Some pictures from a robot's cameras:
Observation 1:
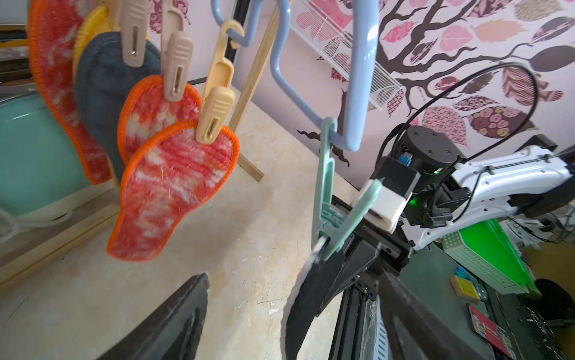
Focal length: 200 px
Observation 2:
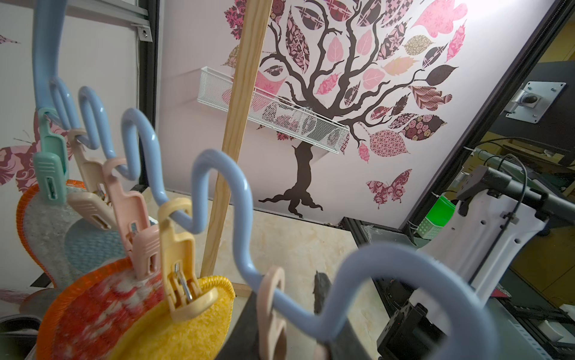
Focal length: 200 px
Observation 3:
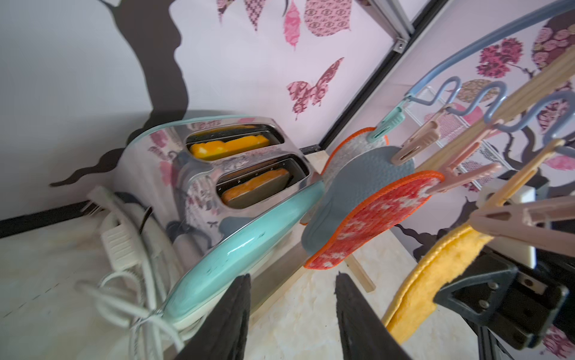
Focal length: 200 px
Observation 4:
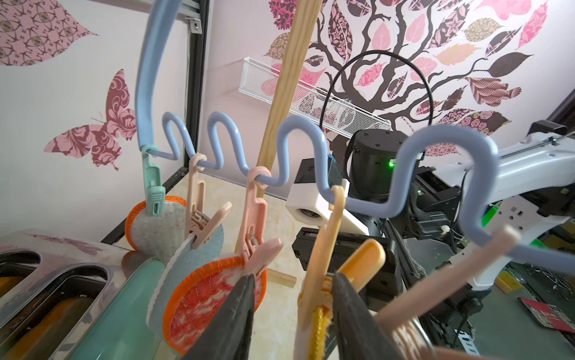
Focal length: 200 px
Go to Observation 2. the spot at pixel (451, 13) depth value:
55.0 cm.
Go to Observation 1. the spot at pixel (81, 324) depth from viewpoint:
26.7 cm.
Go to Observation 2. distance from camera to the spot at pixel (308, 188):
76.8 cm.
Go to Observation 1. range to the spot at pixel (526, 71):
49.7 cm.
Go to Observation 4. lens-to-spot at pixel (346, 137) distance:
66.5 cm.
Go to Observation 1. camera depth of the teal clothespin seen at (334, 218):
12.8 cm.
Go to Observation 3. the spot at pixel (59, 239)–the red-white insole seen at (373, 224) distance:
39.3 cm.
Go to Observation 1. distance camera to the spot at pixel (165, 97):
16.3 cm.
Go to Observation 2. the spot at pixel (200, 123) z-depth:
63.0 cm.
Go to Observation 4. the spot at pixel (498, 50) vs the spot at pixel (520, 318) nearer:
The spot at pixel (498, 50).
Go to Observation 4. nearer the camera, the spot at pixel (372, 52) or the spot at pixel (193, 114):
The spot at pixel (372, 52).
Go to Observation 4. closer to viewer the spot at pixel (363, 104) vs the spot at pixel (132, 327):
The spot at pixel (132, 327).
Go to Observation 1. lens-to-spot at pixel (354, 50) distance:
8.1 cm.
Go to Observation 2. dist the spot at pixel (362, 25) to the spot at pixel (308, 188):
50.1 cm.
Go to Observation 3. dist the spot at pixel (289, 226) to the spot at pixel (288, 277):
18.5 cm.
